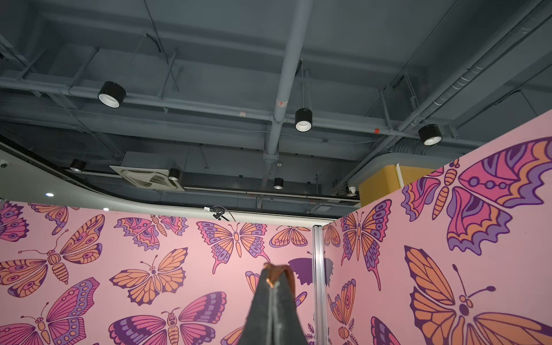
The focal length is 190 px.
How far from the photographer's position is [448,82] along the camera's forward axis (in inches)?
64.78

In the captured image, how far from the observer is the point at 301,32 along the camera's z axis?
1311 mm

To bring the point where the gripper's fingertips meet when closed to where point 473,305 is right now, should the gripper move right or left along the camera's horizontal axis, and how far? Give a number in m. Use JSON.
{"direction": "right", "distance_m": 0.264}

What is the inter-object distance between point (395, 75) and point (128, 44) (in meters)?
3.025

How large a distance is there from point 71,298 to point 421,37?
2.917 meters

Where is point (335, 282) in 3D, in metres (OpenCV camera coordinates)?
(0.210, 0.341, 0.627)

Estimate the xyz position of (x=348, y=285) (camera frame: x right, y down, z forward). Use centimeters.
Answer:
(22.1, 30.9, 55.4)

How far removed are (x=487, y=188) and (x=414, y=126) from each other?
2.340 metres

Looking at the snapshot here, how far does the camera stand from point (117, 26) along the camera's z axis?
1947 mm

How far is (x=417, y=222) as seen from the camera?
35.4 centimetres

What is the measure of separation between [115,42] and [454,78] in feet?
10.828

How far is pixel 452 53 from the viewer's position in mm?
1891

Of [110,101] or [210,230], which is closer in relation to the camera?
[210,230]

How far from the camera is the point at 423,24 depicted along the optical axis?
177.5 cm

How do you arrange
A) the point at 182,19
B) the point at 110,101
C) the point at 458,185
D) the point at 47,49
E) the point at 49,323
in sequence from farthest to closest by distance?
the point at 47,49 → the point at 182,19 → the point at 110,101 → the point at 49,323 → the point at 458,185

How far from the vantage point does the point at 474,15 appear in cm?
168.7

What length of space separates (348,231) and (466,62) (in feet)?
6.068

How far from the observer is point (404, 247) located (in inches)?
14.72

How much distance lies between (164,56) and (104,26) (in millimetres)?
545

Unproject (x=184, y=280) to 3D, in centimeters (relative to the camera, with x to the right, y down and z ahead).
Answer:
(-31.6, 37.7, 70.6)

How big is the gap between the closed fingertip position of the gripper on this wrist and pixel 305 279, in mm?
736

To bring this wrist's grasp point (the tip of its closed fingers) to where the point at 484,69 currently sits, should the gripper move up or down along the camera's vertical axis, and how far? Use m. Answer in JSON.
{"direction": "up", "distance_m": 0.758}

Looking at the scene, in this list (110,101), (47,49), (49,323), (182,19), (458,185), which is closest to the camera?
(458,185)

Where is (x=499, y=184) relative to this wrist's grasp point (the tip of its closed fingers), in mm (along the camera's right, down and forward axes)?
(286, -33, 147)

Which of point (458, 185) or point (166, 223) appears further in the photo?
point (166, 223)

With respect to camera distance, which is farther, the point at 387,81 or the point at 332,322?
the point at 387,81

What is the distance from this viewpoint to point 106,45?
2.143 meters
